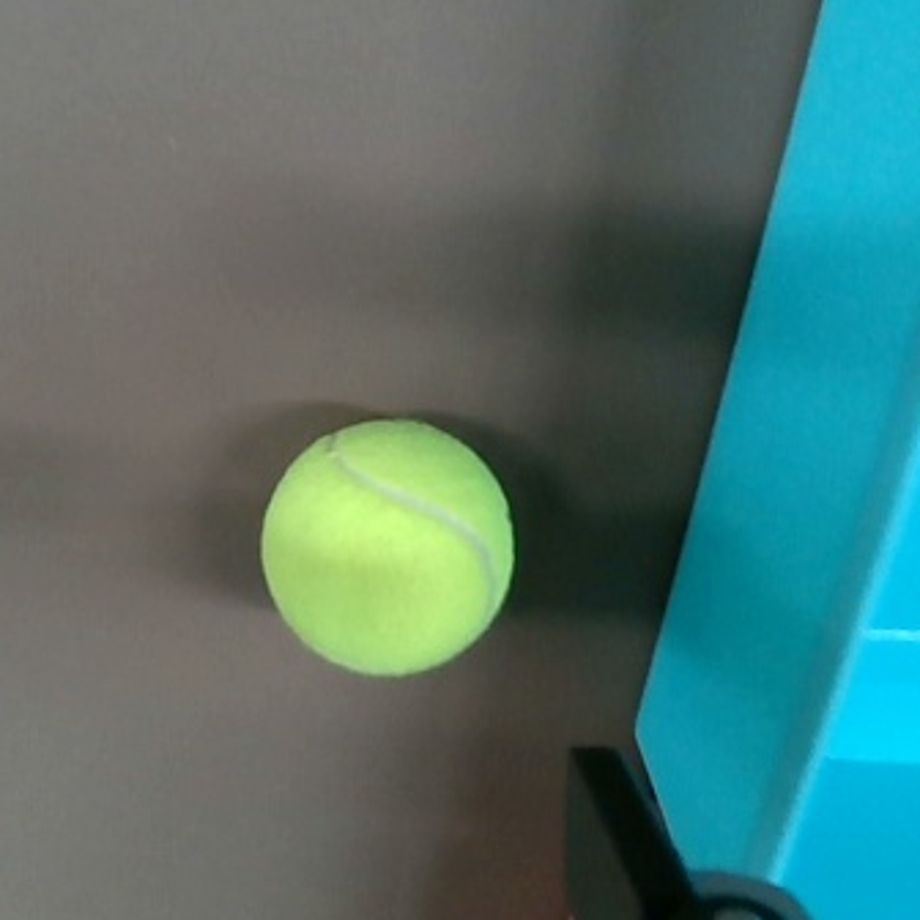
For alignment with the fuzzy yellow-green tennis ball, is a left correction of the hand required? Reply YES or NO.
NO
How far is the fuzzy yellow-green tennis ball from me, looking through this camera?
approx. 25.8 centimeters
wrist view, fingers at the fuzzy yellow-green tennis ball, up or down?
up
